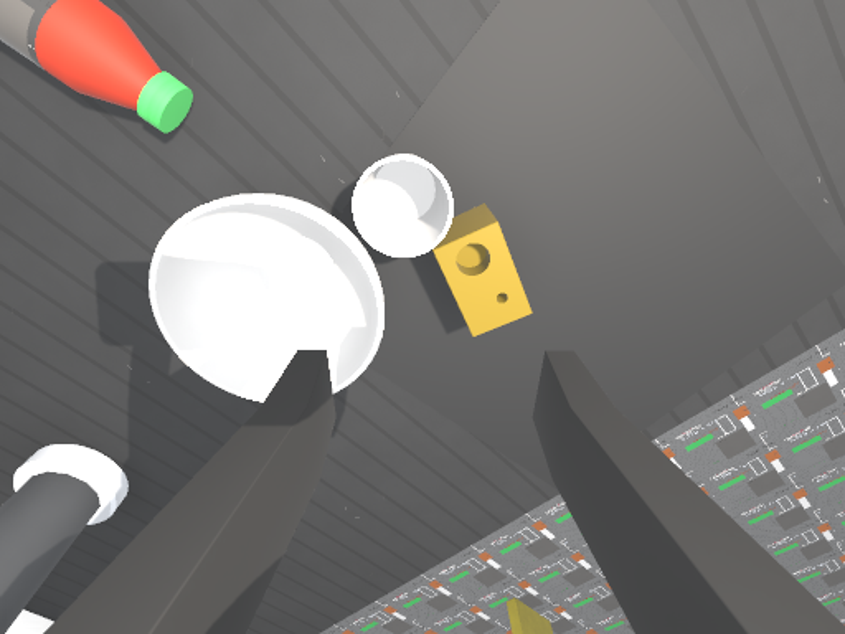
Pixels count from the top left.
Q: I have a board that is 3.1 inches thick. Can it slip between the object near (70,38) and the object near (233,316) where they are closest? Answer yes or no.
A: no
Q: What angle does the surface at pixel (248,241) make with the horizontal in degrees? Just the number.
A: 45
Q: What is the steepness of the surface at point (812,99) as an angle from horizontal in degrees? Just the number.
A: 0
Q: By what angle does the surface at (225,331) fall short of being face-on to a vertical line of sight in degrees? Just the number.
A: 62
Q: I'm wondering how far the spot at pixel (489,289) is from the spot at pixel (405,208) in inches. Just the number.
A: 3.2
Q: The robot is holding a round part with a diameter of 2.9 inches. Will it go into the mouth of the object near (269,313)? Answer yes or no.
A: yes
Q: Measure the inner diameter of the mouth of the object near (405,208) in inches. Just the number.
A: 2.0
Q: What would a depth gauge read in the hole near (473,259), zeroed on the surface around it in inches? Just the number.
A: 0.6
